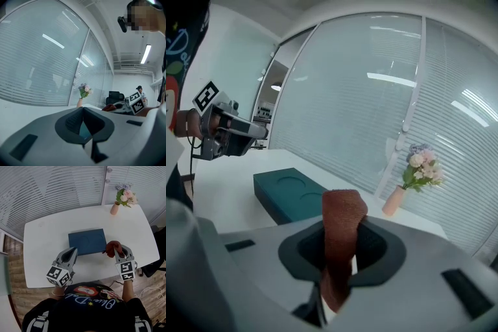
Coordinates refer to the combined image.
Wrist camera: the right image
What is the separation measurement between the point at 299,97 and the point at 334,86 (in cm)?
33.5

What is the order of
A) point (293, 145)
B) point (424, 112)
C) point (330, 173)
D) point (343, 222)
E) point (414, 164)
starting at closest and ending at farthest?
1. point (343, 222)
2. point (414, 164)
3. point (424, 112)
4. point (330, 173)
5. point (293, 145)

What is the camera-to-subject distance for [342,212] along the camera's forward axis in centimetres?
7.8

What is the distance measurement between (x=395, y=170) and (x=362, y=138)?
0.814ft

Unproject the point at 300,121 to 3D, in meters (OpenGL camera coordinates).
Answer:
(-0.259, 0.354, -0.727)

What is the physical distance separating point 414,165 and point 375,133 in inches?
11.20

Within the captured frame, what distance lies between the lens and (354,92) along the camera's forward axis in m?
0.493

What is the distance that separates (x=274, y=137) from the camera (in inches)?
36.30

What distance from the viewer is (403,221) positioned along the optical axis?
340 mm

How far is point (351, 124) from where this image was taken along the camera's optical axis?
53.2 centimetres

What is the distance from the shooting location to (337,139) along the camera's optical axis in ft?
1.938

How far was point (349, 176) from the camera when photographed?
1.903 feet

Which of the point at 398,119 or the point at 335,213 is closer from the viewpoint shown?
the point at 335,213

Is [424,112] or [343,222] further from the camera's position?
[424,112]

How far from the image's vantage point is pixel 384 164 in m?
0.466

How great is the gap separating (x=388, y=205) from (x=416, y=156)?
22.9 cm

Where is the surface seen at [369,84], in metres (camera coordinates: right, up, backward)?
(0.206, 0.473, -0.439)

